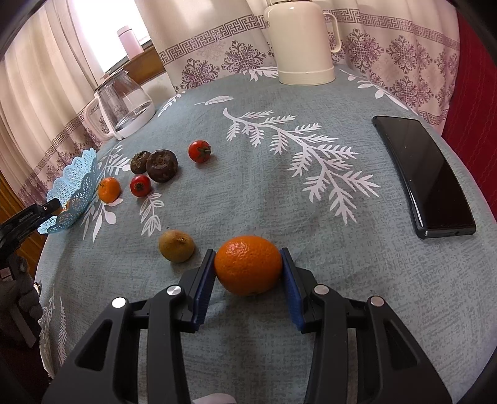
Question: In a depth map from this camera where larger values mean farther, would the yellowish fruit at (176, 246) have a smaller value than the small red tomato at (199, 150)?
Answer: yes

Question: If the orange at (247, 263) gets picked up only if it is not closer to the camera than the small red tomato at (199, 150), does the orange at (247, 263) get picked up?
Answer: no

